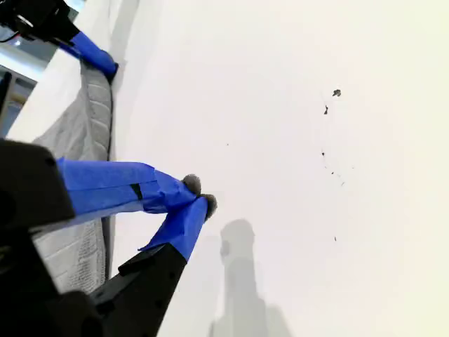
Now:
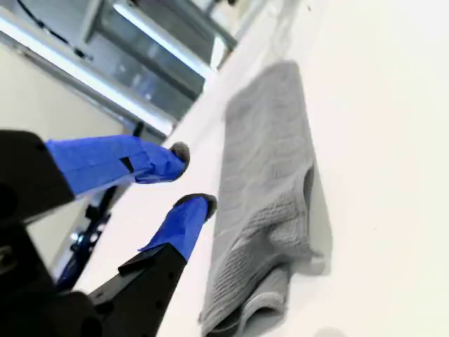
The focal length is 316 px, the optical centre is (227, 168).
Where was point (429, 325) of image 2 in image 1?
[269, 228]
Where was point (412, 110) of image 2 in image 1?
[263, 25]
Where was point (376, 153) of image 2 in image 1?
[233, 73]
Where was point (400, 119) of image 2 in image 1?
[254, 36]
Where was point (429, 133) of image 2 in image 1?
[275, 46]
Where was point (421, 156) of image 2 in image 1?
[268, 70]
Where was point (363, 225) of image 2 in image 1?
[220, 146]
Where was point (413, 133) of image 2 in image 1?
[263, 48]
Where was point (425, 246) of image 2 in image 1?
[268, 157]
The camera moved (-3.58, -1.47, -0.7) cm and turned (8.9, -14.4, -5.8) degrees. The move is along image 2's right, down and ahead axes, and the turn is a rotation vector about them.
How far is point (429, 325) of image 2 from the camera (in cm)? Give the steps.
In image 1: (269, 228)
Lens distortion: small
Corrected for the turn = (269, 228) rotated by (-8.9, 14.4, 5.8) degrees = (349, 296)
Parallax in x = 349 - 429 = -80 px
Pixels from centre = 349 - 227 = 122 px
Depth = (focal length × move right - pixels from centre × move ahead) / parallax = (316 × (-3.58) - 122 × (-0.7)) / (-80) = (-1131.28 - (-85.4)) / (-80) = -1045.88 / (-80) = 13.1 cm
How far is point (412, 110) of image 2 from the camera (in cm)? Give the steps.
In image 1: (263, 25)
Lens distortion: small
Corrected for the turn = (263, 25) rotated by (-8.9, 14.4, 5.8) degrees = (356, 82)
Parallax in x = 356 - 412 = -56 px
Pixels from centre = 356 - 227 = 129 px
Depth = (focal length × move right - pixels from centre × move ahead) / parallax = (316 × (-3.58) - 129 × (-0.7)) / (-56) = (-1131.28 - (-90.3)) / (-56) = -1040.98 / (-56) = 18.6 cm
